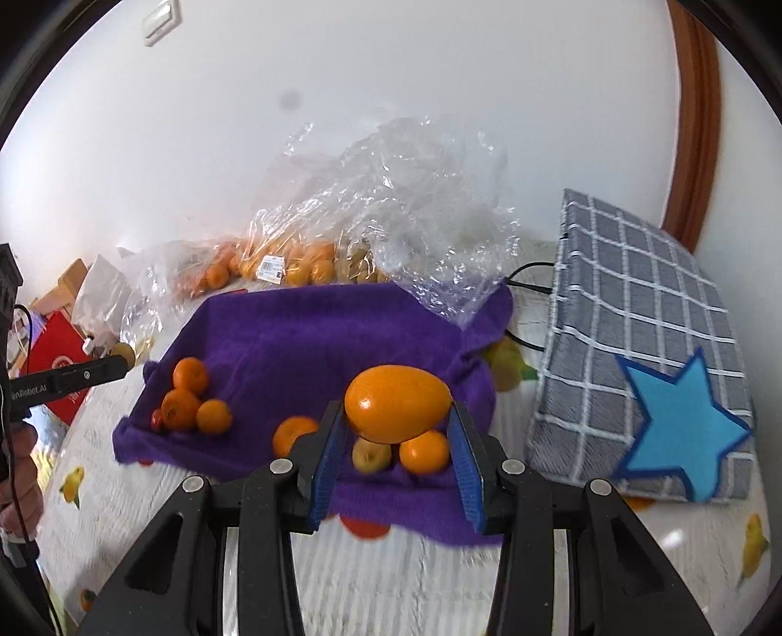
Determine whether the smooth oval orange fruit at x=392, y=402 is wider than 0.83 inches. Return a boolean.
true
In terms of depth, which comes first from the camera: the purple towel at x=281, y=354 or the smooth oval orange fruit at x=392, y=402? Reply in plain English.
Of the purple towel at x=281, y=354 and the smooth oval orange fruit at x=392, y=402, nearest the camera position is the smooth oval orange fruit.
